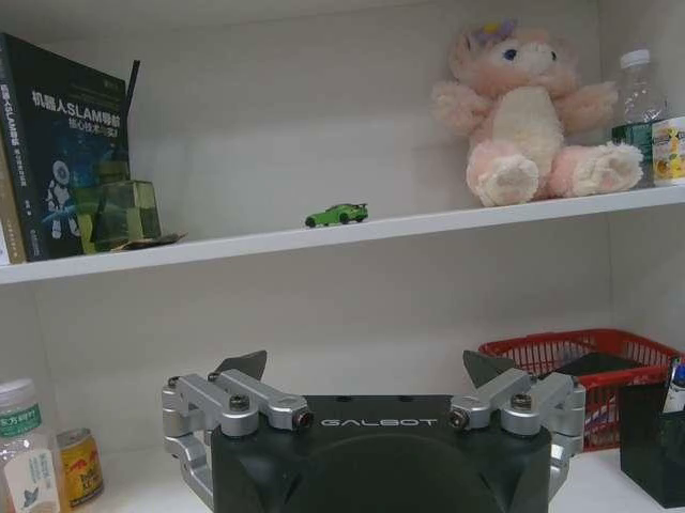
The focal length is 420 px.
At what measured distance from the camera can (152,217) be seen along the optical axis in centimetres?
57.2

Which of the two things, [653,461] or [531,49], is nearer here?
[653,461]

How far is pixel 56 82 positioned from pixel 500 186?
0.56 m

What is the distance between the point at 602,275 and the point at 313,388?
52.8cm

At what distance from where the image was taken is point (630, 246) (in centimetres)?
65.4

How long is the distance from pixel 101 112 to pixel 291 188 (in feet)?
0.96

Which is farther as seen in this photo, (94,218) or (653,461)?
(94,218)

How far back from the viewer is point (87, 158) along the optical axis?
577 mm

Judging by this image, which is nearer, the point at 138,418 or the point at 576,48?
the point at 576,48

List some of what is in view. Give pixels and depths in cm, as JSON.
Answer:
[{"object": "green toy car", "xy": [337, 214], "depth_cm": 50.6}, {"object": "shelf", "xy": [322, 238], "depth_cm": 45.0}]

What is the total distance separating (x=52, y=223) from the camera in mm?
509

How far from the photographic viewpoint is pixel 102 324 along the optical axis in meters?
0.69

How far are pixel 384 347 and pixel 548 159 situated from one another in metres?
0.38

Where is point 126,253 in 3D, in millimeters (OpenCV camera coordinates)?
(-232, -9, 446)

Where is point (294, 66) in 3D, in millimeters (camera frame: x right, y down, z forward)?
(-78, -306, 656)

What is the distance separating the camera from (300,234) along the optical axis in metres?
0.45

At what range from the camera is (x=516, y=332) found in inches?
28.18

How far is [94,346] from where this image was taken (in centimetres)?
69.7
